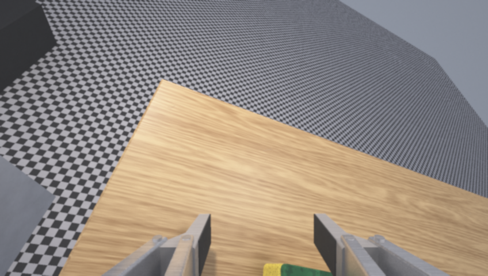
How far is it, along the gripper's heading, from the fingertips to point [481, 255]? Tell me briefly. About 4.9 inches along the axis.
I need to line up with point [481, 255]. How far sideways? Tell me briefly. Best guess: 11.8 inches right.
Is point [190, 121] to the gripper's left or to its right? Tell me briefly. Left, I think.
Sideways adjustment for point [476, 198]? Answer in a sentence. My estimate is 14.9 inches right.
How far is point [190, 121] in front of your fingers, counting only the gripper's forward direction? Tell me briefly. 2.2 inches in the pointing direction.
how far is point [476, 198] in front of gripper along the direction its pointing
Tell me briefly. About 7.9 inches.
